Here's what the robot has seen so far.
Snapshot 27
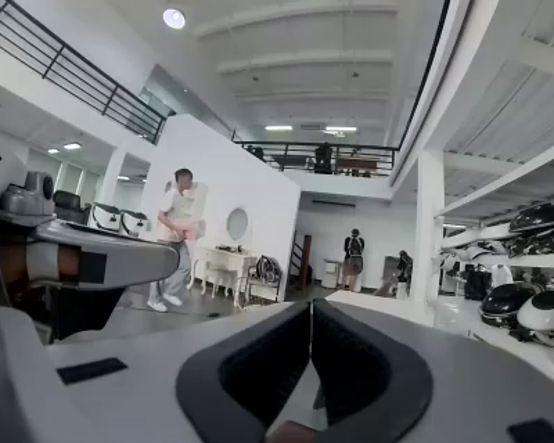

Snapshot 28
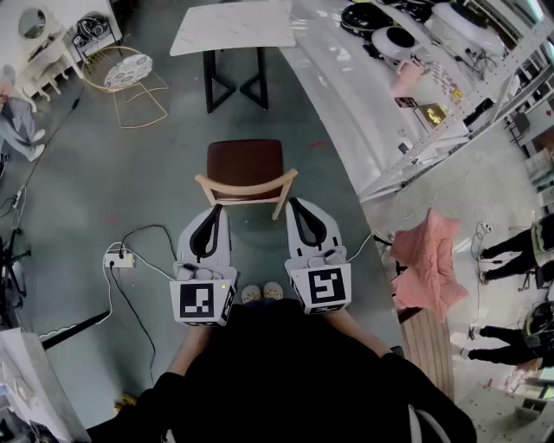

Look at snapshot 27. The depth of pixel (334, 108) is 6.53 metres.
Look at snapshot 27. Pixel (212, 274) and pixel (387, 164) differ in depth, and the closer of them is pixel (212, 274).
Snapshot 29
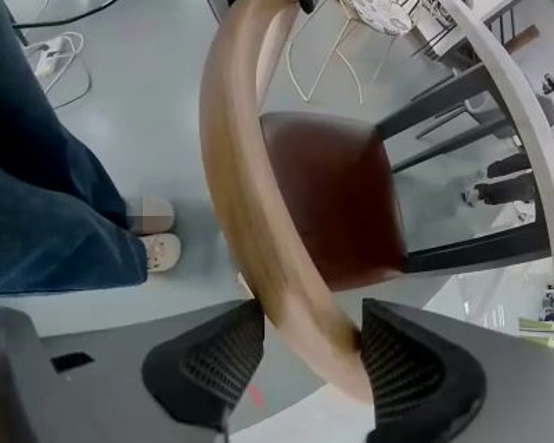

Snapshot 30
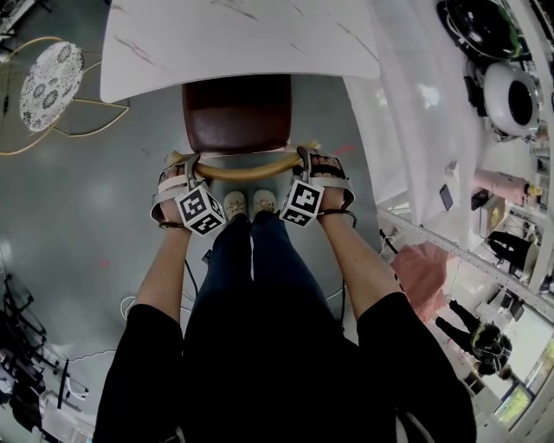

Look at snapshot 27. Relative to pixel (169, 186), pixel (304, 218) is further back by 1.48 metres.
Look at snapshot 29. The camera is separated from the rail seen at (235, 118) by 0.11 metres.
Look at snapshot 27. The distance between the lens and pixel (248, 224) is 3.71 metres.
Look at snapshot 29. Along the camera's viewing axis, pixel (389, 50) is 1.23 metres out.
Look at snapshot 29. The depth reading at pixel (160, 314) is 0.66 metres.
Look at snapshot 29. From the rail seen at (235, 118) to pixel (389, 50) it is 1.99 metres.
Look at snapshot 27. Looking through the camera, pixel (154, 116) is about 5.14 metres away.
